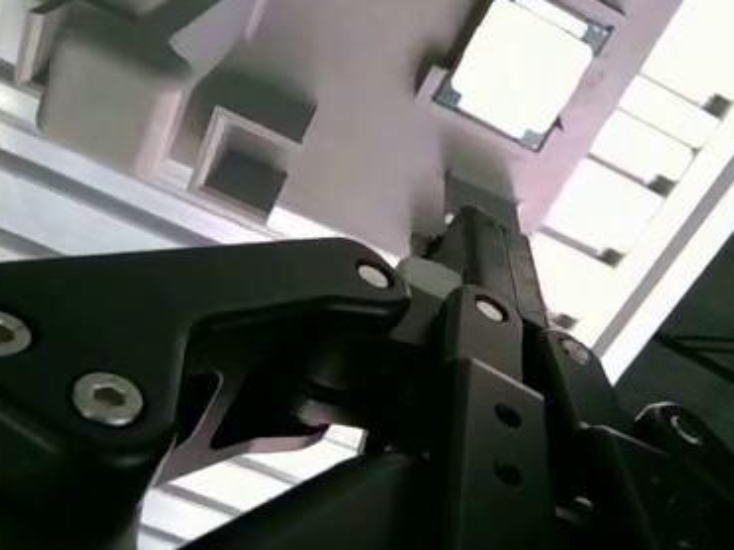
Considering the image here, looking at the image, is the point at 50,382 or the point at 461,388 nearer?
the point at 50,382

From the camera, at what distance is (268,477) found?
1.448 ft

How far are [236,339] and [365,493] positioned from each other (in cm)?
2.7

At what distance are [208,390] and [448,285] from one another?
0.05 meters

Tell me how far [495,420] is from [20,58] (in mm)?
255

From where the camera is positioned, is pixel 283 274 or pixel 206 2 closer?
pixel 283 274

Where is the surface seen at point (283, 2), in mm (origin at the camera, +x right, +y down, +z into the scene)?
(-31, -104, 306)

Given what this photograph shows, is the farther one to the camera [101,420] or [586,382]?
[586,382]

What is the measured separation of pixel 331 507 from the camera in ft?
0.26

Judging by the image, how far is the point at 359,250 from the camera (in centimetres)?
12.3

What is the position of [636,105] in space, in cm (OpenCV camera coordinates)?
(11.0, -6.9, 31.6)

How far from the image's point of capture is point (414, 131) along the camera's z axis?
0.33 meters

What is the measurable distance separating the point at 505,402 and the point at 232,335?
3.5cm

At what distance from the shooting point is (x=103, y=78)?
0.18m

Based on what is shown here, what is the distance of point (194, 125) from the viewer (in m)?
0.34

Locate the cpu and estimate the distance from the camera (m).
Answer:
(517, 66), 0.292 m

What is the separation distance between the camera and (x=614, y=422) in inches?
4.51

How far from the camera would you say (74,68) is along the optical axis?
181 mm
